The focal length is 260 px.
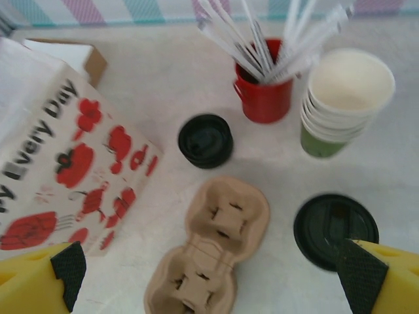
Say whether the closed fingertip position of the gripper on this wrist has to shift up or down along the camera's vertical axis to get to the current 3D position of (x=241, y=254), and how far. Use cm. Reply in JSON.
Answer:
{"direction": "down", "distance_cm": 8.7}

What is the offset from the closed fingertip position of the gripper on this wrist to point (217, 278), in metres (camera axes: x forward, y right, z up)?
(0.256, 0.014, -0.130)

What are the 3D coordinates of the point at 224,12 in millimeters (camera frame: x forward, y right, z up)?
(362, 25, 206)

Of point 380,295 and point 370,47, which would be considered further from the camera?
point 370,47

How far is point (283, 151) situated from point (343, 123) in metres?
0.17

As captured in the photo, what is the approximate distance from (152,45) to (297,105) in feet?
1.22

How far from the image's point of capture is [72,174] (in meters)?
0.31

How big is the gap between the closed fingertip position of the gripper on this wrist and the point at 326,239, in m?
0.23

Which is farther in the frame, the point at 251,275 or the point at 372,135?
the point at 372,135

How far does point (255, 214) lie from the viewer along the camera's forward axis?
367mm

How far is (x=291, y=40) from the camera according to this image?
1.260 ft

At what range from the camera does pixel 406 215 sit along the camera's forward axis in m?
0.38

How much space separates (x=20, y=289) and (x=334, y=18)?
14.24 inches

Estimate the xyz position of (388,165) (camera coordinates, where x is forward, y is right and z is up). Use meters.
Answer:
(0.409, 0.292, -0.012)

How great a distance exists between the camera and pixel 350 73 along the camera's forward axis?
291 mm

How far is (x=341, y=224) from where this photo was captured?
0.28 m

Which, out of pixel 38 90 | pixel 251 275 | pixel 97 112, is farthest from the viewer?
pixel 251 275

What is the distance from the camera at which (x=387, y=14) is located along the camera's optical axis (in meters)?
0.52

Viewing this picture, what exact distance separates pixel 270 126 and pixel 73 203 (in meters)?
0.34

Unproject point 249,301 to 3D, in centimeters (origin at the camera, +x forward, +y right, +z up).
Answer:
(37.7, 6.3, -21.3)

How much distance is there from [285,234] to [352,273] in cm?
33.7

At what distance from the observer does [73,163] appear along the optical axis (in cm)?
30.4

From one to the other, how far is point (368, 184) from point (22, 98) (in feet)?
1.55

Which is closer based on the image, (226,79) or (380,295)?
(380,295)

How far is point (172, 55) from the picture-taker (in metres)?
0.59

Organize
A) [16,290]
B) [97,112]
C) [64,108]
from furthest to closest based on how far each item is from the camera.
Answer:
[97,112] → [64,108] → [16,290]

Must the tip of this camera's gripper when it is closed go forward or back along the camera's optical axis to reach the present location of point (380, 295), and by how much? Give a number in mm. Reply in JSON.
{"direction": "back", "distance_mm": 21}
